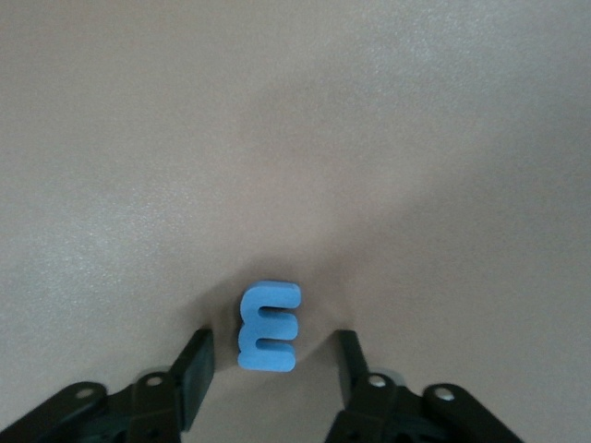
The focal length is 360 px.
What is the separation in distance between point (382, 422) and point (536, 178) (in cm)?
11.7

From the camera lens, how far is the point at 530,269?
15.1 cm

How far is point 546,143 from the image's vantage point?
14.4 centimetres

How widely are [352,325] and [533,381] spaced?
8.6cm

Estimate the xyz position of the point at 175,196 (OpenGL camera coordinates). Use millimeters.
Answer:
(-50, 12, -145)

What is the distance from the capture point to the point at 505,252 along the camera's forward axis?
0.150 meters

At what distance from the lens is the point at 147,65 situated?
0.138 metres

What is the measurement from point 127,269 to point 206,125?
0.068 metres

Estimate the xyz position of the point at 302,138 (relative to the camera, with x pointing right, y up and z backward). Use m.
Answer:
(0.002, 0.034, -0.142)

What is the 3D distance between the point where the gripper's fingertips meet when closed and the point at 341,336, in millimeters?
35

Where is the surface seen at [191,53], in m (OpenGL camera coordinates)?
(-0.041, 0.066, -0.137)

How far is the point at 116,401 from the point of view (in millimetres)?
110

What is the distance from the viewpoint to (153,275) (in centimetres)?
14.9

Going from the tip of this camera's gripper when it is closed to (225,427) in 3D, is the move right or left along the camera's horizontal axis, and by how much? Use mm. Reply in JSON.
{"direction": "left", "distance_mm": 22}

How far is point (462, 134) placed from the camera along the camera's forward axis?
0.143 m

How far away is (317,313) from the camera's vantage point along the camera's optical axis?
152 millimetres

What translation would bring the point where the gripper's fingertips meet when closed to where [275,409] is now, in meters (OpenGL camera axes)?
(0.000, -0.020, 0.006)

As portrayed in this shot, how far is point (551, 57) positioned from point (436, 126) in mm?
52

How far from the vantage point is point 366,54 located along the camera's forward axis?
0.138m

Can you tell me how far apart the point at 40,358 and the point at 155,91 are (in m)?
0.125

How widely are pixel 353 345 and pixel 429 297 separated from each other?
39 millimetres

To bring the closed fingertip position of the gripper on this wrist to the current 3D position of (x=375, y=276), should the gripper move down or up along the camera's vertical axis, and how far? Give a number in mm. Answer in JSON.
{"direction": "up", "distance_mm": 41}
